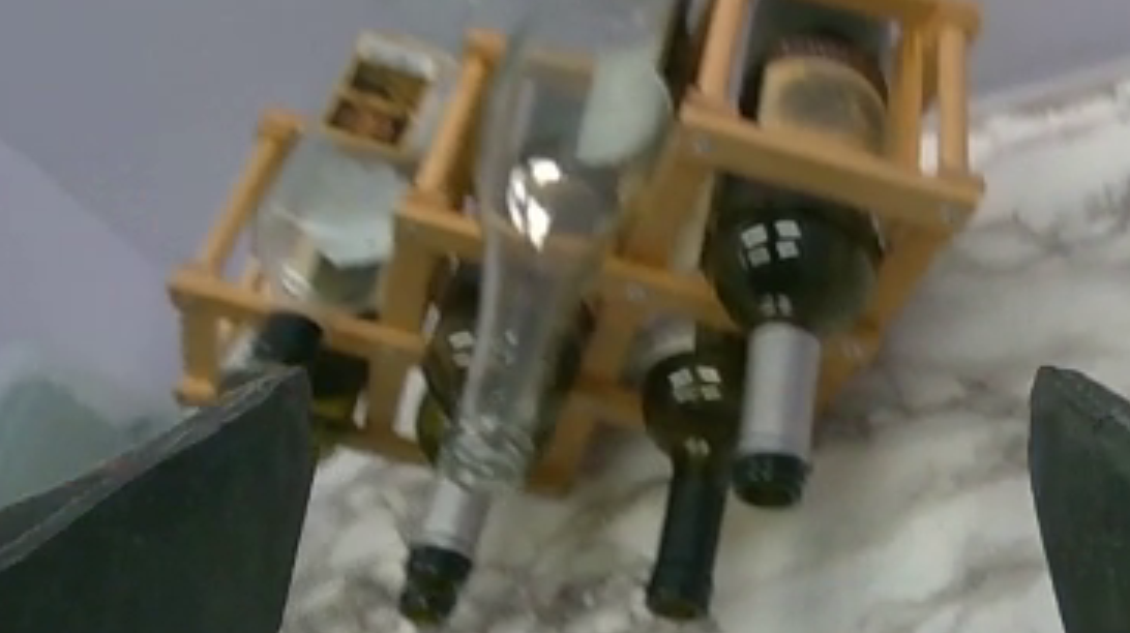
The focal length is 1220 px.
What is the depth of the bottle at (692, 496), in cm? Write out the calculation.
Actual size ≈ 13.5 cm
Opposite edges: (692, 330), (692, 619)
Apparent size = 619 - 330 = 289 px
Depth = focal length * actual size / apparent size = 1220 * 13.5 / 289 = 57.0 cm
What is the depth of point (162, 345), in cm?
105.5
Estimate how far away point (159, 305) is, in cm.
106.1
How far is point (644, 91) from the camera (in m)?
0.530
